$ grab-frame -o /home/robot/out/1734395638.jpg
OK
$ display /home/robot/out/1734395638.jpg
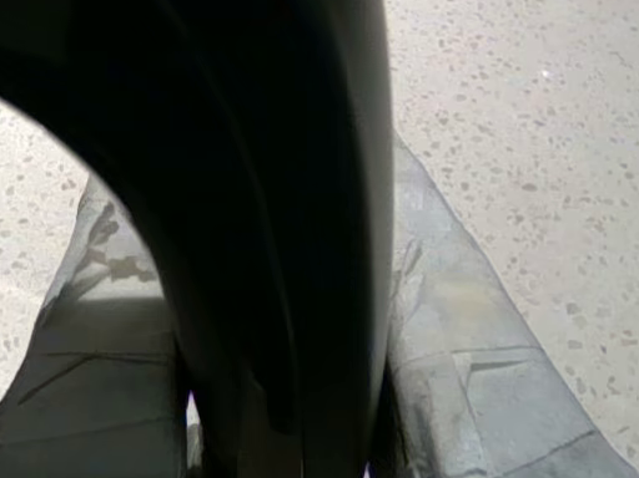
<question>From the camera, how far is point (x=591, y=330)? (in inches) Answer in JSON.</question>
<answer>{"value_in": 10.8}</answer>
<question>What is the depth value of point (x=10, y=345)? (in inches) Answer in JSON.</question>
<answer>{"value_in": 9.6}</answer>
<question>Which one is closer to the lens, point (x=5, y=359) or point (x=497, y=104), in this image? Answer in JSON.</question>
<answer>{"value": "point (x=5, y=359)"}</answer>
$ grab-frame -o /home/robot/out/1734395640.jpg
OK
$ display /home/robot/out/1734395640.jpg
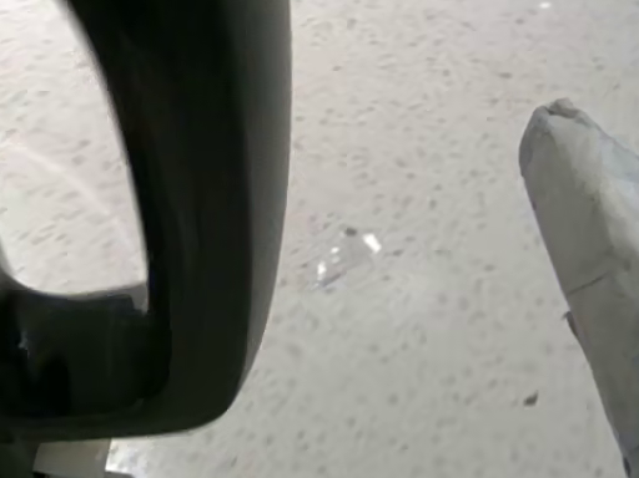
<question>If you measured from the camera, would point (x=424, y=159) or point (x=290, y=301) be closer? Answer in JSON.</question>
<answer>{"value": "point (x=290, y=301)"}</answer>
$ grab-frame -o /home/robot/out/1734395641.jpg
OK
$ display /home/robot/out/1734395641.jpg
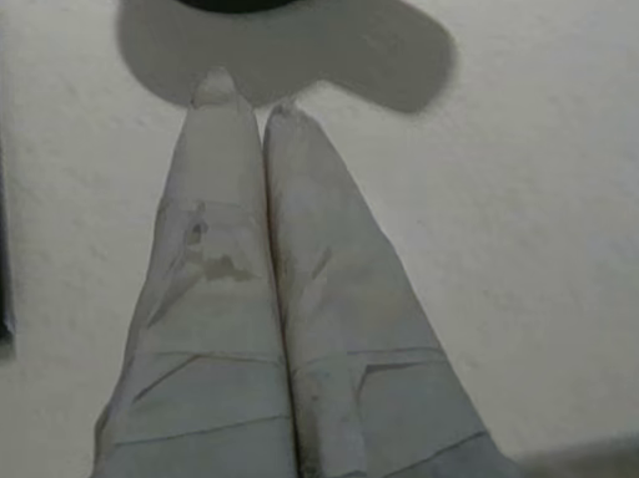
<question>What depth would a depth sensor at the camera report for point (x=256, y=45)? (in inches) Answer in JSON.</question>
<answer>{"value_in": 17.9}</answer>
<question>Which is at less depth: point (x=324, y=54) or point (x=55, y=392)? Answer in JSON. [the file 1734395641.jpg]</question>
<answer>{"value": "point (x=55, y=392)"}</answer>
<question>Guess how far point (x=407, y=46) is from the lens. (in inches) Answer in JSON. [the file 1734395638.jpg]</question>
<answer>{"value_in": 13.7}</answer>
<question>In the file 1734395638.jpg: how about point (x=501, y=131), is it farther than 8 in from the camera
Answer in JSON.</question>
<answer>{"value": true}</answer>
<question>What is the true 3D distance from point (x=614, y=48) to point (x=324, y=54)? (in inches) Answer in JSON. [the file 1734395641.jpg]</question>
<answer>{"value_in": 5.9}</answer>
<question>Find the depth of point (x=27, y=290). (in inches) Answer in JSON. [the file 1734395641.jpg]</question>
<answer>{"value_in": 15.6}</answer>
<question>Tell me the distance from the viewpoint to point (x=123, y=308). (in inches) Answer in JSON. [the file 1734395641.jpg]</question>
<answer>{"value_in": 15.4}</answer>
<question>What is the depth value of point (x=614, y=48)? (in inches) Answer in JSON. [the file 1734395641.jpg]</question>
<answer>{"value_in": 17.4}</answer>
